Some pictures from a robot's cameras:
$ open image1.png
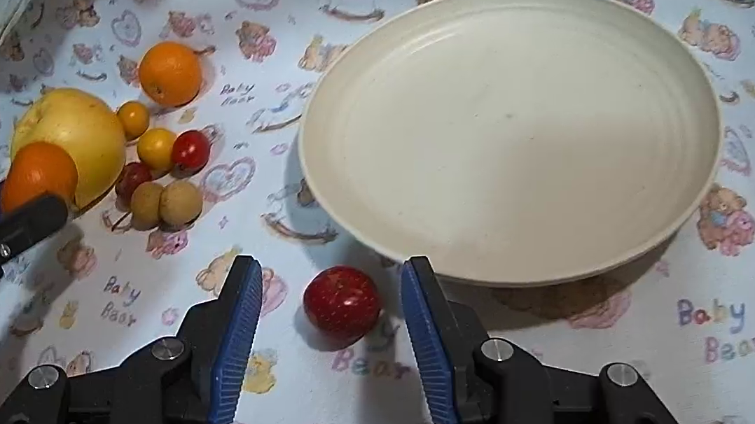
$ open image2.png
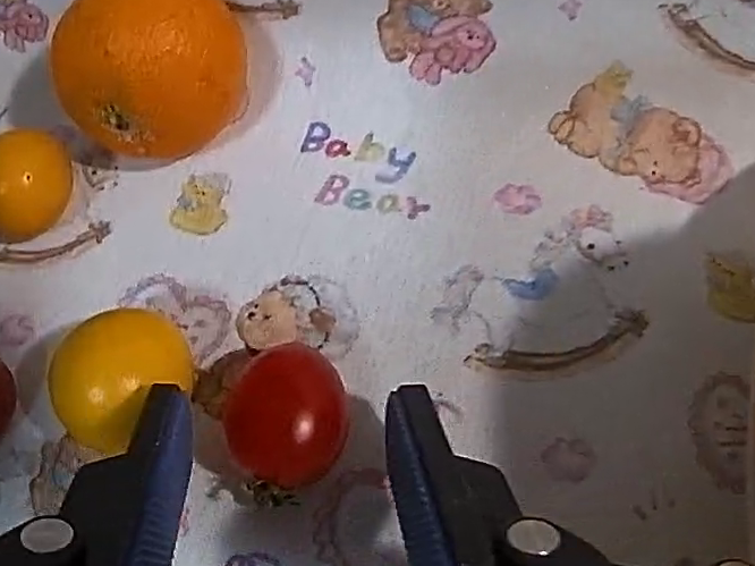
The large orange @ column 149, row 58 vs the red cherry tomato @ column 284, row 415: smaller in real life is the red cherry tomato.
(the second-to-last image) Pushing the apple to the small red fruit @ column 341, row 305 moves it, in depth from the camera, closer
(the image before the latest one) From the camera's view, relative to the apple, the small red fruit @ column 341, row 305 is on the right.
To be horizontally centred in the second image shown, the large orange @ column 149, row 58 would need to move right.
